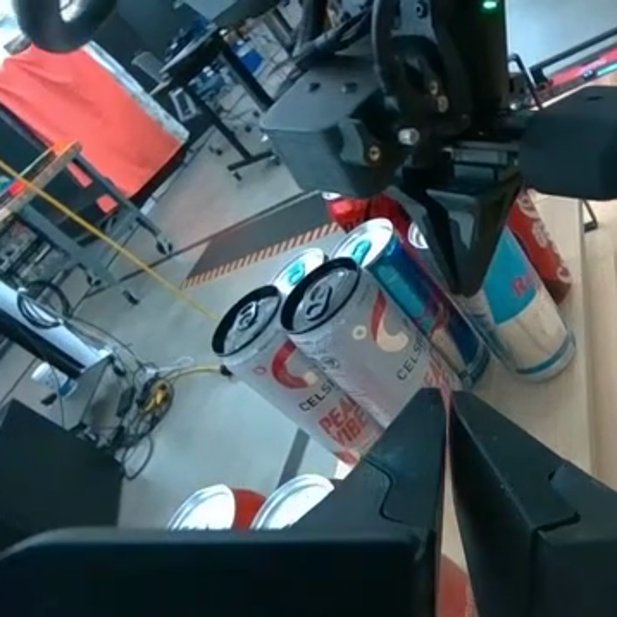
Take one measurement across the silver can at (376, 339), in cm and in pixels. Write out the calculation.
Real size ~ 5.1 cm
Edges: (336, 380), (402, 314)
Size in the image = sqrt((402 - 336)**2 + (380 - 314)**2) = 93 px
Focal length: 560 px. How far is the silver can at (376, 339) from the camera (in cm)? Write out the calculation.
Distance = focal length * real size / size in the image = 560 * 5.1 / 93 = 30.7 cm
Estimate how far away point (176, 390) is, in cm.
274.8
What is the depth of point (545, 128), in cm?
19.9
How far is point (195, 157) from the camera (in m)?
5.417
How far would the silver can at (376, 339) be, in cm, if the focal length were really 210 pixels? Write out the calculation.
Distance = focal length * real size / size in the image = 210 * 5.1 / 93 = 11.5 cm
